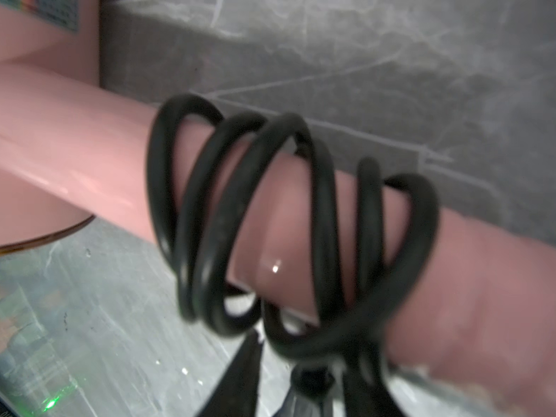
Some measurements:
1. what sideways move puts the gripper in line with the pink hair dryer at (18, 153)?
About 0.083 m left.
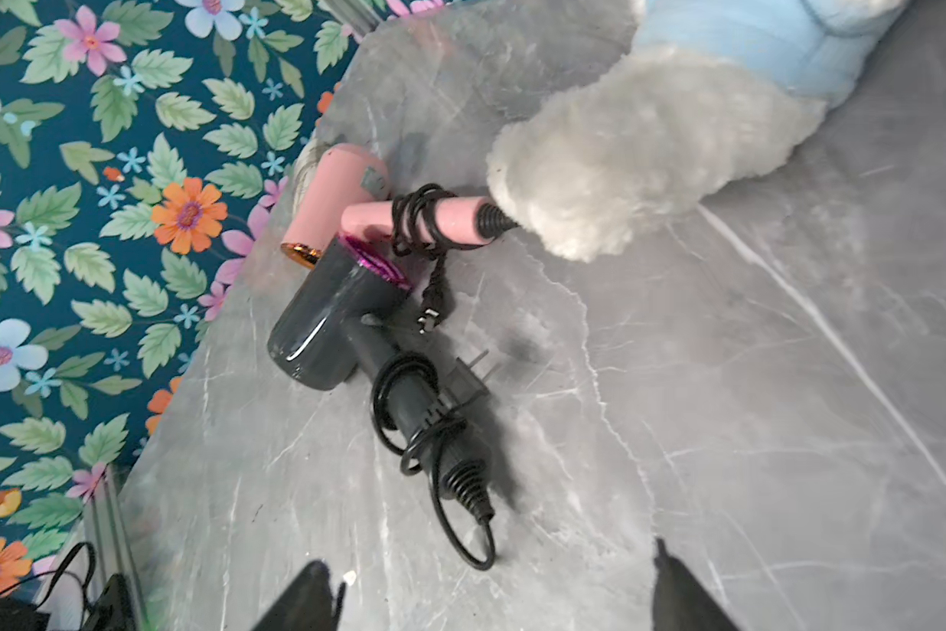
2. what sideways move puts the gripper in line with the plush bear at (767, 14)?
About 0.122 m right.
